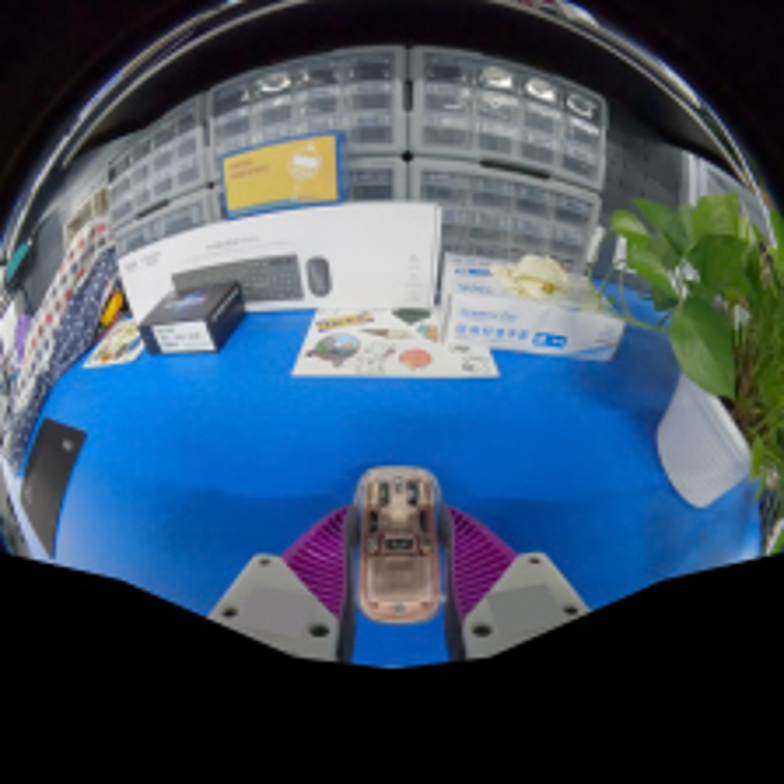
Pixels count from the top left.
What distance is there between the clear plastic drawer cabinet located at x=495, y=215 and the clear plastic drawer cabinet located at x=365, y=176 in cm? 18.1 centimeters
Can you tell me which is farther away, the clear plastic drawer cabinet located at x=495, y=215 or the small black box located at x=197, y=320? the clear plastic drawer cabinet
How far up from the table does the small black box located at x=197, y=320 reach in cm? 5.5 centimeters
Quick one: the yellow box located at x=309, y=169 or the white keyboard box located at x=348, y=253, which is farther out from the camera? the white keyboard box
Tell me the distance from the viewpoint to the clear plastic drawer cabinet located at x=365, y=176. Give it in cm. 32.4 centimeters
